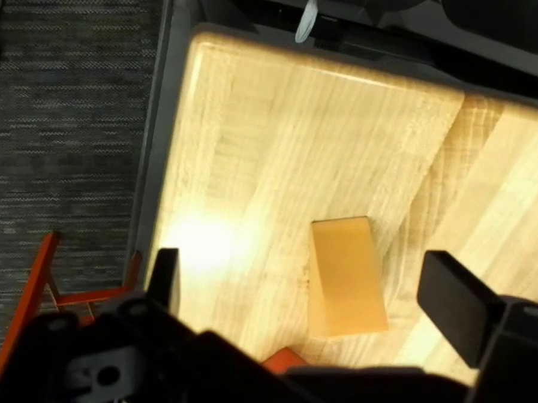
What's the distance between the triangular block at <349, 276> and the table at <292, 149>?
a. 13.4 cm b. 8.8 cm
b

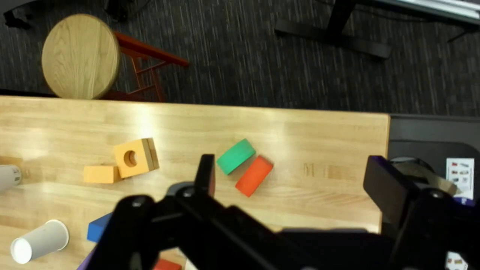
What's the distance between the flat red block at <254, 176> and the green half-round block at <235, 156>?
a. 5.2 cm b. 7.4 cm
a

